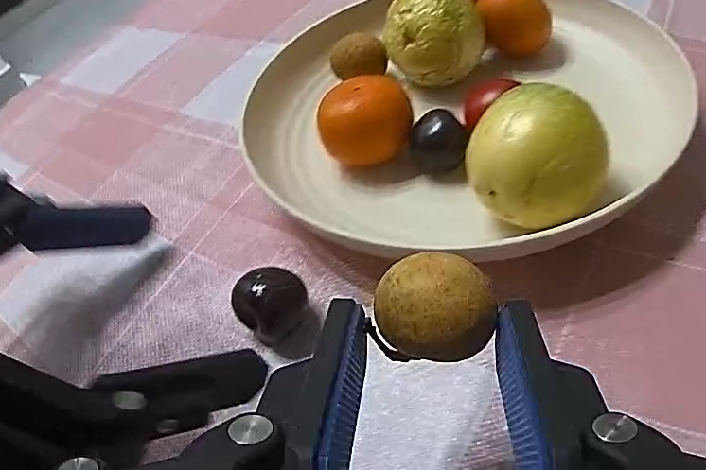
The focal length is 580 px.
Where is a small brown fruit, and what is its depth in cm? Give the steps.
Pixel: (435, 303)
Edges: (374, 306), (496, 306)
Span in pixels = 496 - 374 = 122 px
Physical span: about 2.5 cm
Distance = focal length * physical span / span in pixels = 580 * 2.5 / 122 = 11.9 cm
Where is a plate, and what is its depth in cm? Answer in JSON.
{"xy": [619, 60], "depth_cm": 26.4}
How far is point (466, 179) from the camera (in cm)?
22.8
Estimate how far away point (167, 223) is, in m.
0.237
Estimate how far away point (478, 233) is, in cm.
20.6
